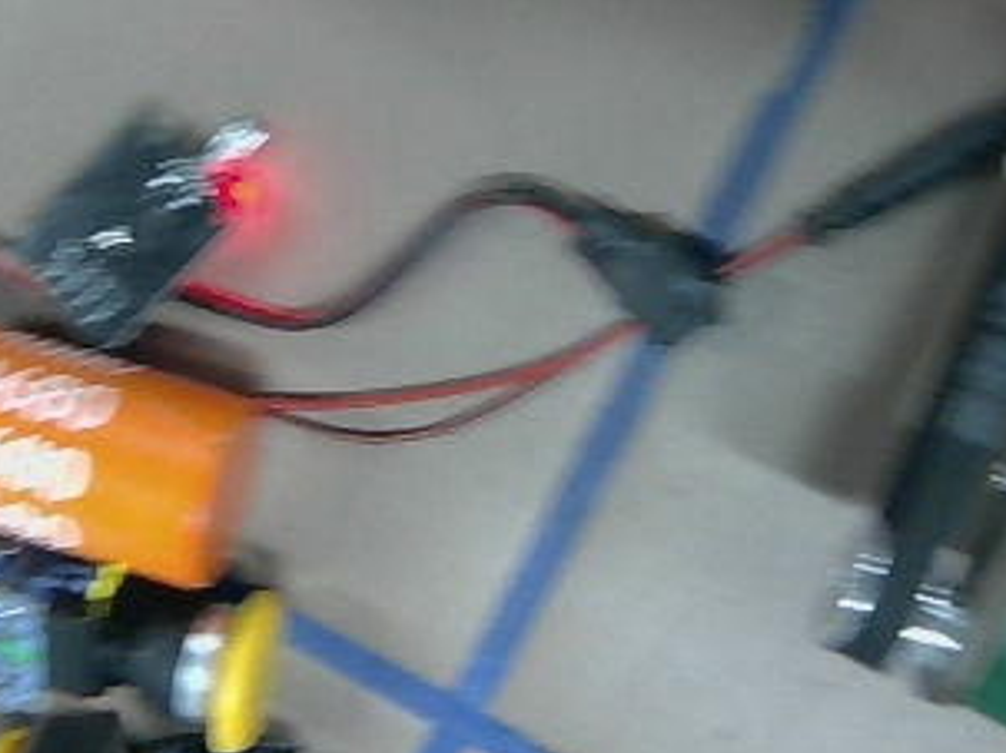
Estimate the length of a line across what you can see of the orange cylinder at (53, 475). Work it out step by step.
True size ≈ 4.5 cm
Edges: (33, 543), (90, 352)
Apparent size = √((90 - 33)² + (543 - 352)²) = 199 px
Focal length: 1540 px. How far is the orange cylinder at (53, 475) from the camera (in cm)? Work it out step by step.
Distance from the camera = focal length · true size / apparent size = 1540 · 4.5 / 199 = 34.8 cm
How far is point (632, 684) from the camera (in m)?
0.38
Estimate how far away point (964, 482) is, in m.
0.32
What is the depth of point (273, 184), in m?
0.38
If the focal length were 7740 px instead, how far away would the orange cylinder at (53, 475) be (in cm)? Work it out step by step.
Distance from the camera = focal length · true size / apparent size = 7740 · 4.5 / 199 = 175.0 cm
